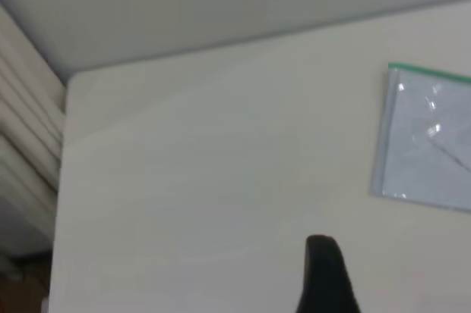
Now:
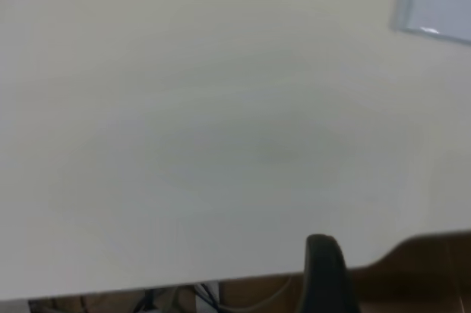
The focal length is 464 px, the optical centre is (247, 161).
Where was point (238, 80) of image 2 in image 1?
[250, 239]
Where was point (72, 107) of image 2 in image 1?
[118, 268]
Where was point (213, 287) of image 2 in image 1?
out of view
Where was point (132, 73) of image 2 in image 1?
[166, 236]
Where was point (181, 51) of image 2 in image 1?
[203, 216]
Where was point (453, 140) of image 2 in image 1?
[424, 283]
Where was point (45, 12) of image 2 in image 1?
[95, 189]
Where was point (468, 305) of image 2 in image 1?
out of view
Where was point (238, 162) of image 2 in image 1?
[255, 310]
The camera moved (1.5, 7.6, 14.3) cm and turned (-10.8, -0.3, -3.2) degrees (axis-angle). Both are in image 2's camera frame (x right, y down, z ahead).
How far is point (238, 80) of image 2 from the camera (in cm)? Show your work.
In image 1: (250, 239)
Lens distortion: small
Without the rotation = (250, 239) rotated by (10.8, 0.3, 3.2) degrees = (251, 151)
Parallax in y = 151 - 80 = 71 px
Pixels from centre = 151 - 161 = -10 px
Depth = (focal length * move down - pixels from centre * move ahead) / parallax = (464 * 7.6 - (-10) * 14.3) / 71 = (3526.4 - (-143)) / 71 = 3669.4 / 71 = 51.7 cm
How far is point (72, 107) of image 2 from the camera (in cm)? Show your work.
In image 1: (118, 268)
Lens distortion: small
Without the rotation = (118, 268) rotated by (10.8, 0.3, 3.2) degrees = (120, 172)
Parallax in y = 172 - 107 = 65 px
Pixels from centre = 172 - 161 = 11 px
Depth = (focal length * move down - pixels from centre * move ahead) / parallax = (464 * 7.6 - 11 * 14.3) / 65 = (3526.4 - 157.3) / 65 = 3369.1 / 65 = 51.8 cm
